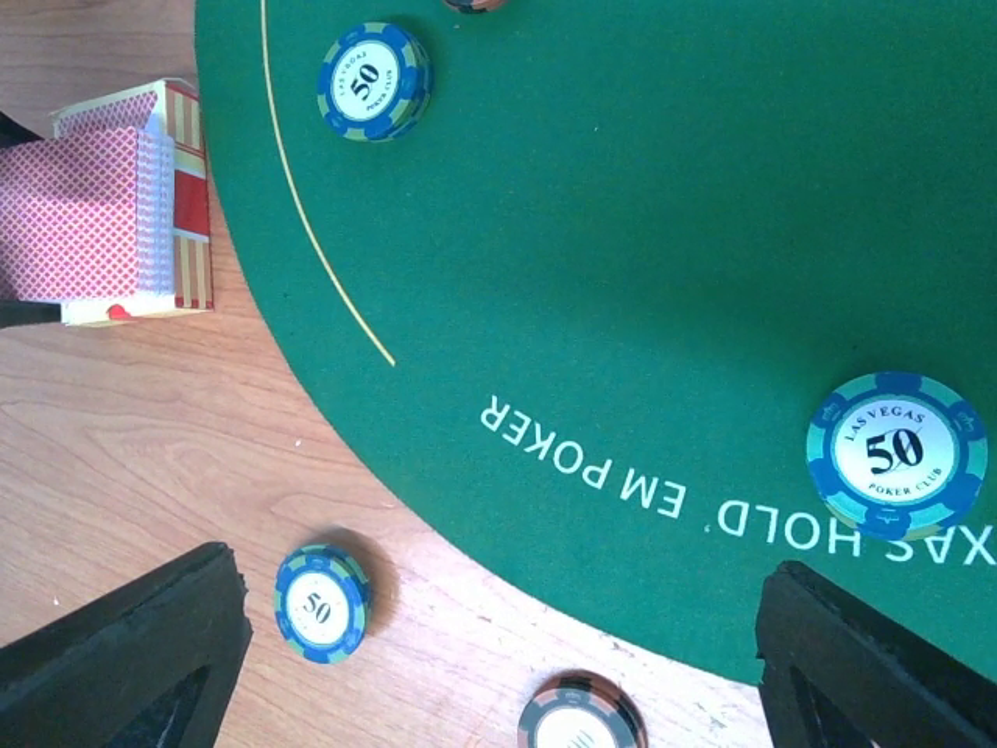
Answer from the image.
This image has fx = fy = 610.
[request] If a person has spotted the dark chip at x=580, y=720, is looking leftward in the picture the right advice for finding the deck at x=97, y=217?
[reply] yes
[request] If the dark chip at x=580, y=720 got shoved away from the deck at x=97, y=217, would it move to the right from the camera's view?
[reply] yes
